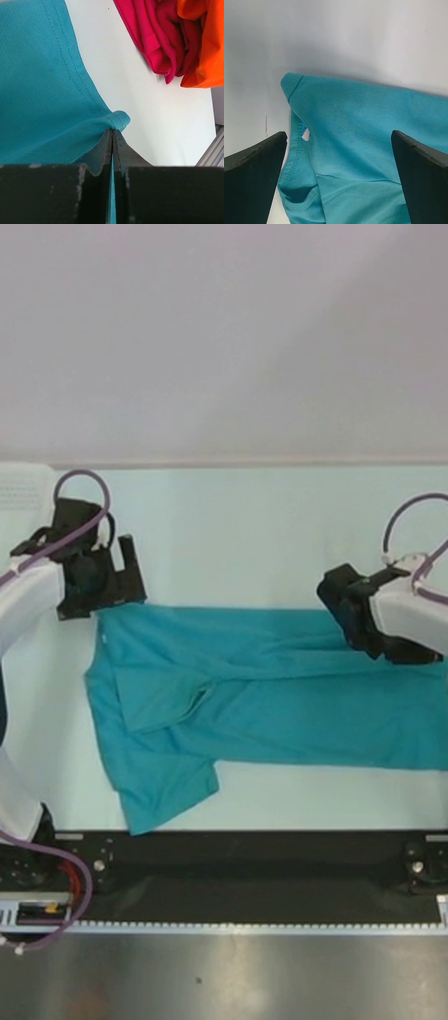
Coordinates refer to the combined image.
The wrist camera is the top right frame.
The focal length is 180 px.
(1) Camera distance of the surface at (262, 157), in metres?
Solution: About 0.105 m
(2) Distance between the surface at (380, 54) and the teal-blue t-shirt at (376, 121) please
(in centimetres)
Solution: About 7.3 cm
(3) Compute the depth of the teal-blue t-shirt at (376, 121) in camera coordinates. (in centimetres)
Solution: About 19.9 cm
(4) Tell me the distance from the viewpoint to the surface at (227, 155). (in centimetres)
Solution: About 20.6 cm
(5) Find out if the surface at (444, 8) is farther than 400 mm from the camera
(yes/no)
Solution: No
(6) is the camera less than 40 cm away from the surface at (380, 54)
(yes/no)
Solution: Yes
